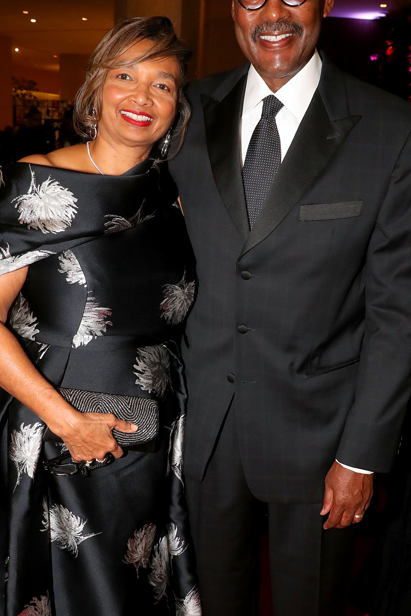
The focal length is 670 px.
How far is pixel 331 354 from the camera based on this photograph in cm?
155

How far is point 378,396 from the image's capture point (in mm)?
1482

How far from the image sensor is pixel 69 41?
62.9 ft

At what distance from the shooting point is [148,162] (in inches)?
60.7

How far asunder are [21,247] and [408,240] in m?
0.80

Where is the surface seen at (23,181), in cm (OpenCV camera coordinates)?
(-36, -25, 138)

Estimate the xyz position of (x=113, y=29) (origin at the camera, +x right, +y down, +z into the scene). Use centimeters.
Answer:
(-19, -58, 148)

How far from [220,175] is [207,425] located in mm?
583

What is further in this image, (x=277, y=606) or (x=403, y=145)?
(x=277, y=606)

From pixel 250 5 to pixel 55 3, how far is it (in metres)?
13.5

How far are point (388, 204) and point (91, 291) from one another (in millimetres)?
653

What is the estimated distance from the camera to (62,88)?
2188 centimetres

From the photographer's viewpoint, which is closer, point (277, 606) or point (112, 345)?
point (112, 345)

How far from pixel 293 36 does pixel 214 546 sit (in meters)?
1.23

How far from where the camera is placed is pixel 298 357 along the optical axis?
59.9 inches

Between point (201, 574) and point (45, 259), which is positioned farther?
point (201, 574)

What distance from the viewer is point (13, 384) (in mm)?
1347

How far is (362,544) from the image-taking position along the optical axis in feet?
9.65

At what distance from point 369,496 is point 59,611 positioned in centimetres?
78

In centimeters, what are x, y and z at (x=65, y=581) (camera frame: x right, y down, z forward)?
(-32, 62, 149)

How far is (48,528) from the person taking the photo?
1.45 m
